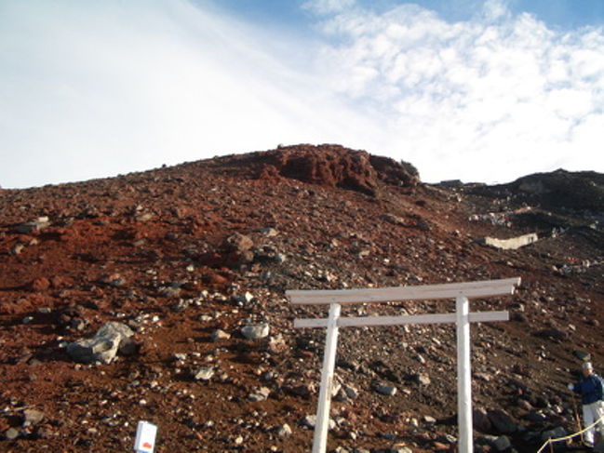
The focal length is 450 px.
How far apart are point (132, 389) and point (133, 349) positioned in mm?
993

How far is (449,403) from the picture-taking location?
7.10 meters

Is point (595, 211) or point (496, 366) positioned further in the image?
point (595, 211)

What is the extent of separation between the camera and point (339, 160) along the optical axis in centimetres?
2108

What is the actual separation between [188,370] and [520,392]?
574 centimetres

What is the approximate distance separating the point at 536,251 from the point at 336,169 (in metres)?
9.38

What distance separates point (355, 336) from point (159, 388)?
3.66 m

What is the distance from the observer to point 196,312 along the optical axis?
8334 millimetres

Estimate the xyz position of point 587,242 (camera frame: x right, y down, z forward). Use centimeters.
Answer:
(1394, 77, 2217)

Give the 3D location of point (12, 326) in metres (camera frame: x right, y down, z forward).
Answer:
(-4.86, 1.67, 7.62)

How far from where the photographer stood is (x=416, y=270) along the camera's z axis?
12.8m

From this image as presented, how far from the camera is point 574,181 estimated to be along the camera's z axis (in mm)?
31694

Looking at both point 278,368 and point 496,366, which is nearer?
point 278,368

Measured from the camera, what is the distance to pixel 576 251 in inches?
820

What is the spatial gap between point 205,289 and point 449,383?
488 centimetres

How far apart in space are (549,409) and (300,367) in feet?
14.1

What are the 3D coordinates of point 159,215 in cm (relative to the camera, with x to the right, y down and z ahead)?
(-411, -32, 1309)

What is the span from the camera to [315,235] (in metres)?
13.1

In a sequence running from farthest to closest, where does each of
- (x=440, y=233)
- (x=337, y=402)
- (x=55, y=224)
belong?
(x=440, y=233)
(x=55, y=224)
(x=337, y=402)

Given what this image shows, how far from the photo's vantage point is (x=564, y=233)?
923 inches

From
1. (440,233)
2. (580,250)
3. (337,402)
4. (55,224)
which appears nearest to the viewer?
(337,402)

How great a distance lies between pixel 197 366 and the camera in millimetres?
6760

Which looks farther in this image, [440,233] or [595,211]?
[595,211]
